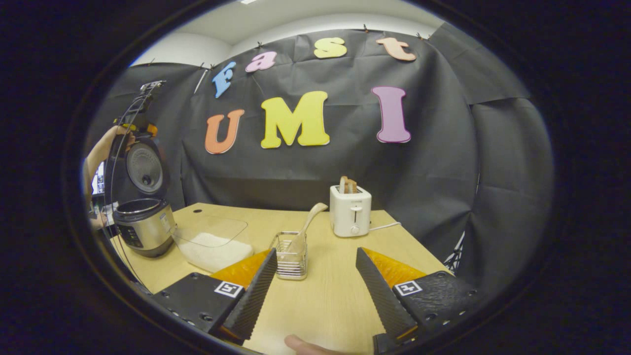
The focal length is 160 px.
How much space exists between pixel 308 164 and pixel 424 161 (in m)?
0.54

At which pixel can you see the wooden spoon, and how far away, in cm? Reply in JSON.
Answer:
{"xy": [316, 210], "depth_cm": 39.3}

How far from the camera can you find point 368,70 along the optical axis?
0.57 metres

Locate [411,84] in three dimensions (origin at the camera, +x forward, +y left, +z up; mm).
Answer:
(511, -459, 540)

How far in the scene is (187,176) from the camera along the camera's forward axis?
2.707 ft

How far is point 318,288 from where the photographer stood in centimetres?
25.9

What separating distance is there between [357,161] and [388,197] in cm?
24.9

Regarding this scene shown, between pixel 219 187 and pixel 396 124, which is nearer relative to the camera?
pixel 396 124

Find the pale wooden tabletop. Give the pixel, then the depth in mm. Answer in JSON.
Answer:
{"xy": [325, 296], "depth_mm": 233}

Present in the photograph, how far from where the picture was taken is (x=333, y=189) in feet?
2.05

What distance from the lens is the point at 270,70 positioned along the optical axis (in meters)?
0.70

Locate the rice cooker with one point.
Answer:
(143,224)

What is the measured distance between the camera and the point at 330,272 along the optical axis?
1.035 feet

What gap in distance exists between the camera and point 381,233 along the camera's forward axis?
19.86 inches

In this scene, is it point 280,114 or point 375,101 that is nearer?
point 375,101

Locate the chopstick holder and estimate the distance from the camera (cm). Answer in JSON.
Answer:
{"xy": [291, 256], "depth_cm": 28.5}

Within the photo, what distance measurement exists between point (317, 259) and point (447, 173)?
2.237 ft

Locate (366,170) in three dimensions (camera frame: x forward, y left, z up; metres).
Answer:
(0.673, -0.218, 0.059)

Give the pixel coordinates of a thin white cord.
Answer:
(385, 226)

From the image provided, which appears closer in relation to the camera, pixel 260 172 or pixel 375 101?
pixel 375 101

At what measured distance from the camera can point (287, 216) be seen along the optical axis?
706 millimetres

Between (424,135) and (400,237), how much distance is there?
50.8cm

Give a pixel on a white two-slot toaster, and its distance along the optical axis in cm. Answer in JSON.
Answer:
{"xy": [350, 210], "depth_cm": 47.9}
